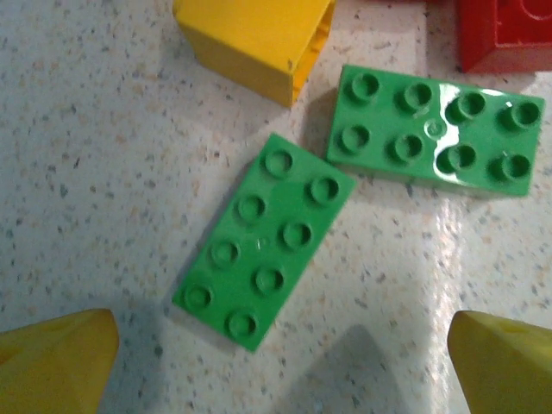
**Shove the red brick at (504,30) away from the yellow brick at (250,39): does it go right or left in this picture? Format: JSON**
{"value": "right"}

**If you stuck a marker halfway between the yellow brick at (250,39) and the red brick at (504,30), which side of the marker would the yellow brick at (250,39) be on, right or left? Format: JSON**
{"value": "left"}

